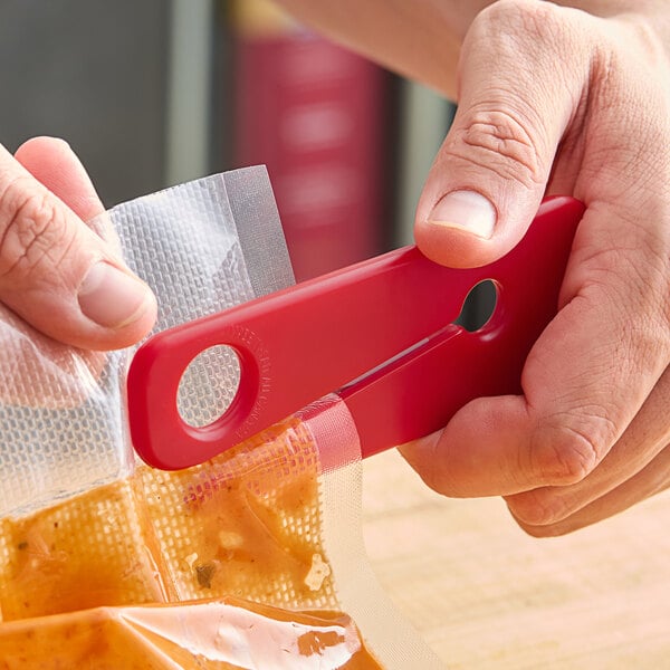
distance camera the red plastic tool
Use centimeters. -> 45.1
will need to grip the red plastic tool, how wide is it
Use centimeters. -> 4.4
